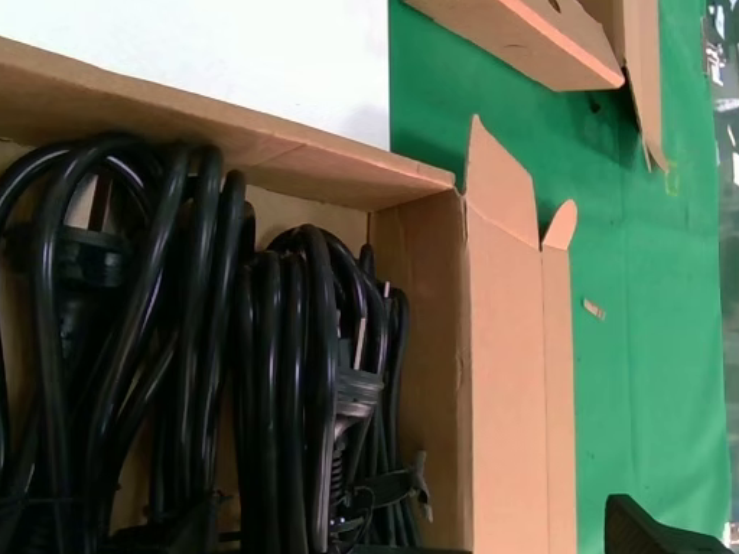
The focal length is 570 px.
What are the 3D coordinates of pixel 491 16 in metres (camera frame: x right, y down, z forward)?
(0.067, -0.142, 0.304)

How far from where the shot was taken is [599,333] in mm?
456

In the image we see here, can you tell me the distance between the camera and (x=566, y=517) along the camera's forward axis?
0.397m

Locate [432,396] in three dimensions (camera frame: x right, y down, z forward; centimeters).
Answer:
(2.6, 4.9, 23.5)

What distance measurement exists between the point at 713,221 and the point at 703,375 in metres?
0.190

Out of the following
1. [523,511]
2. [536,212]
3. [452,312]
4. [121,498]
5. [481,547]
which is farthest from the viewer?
[536,212]

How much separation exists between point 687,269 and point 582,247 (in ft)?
0.791

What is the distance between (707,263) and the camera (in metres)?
0.652

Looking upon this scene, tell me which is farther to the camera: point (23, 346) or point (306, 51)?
point (306, 51)

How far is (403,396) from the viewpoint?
0.244 metres

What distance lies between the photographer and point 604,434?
45.0cm

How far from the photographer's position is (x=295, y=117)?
0.243 meters

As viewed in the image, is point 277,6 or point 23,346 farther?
point 277,6

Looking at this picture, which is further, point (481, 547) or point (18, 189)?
point (481, 547)

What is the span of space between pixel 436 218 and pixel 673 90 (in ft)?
1.669

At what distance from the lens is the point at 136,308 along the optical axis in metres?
0.156

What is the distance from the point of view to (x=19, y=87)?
0.441 ft

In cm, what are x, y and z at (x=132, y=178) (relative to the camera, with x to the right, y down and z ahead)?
(-6.9, -2.9, 16.4)

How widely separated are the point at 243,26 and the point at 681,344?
0.546m

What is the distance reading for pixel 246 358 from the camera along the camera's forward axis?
0.155 m

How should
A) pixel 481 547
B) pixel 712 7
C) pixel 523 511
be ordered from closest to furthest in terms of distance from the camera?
pixel 481 547
pixel 523 511
pixel 712 7

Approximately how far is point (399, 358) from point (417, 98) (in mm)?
155

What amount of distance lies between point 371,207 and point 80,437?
0.148m
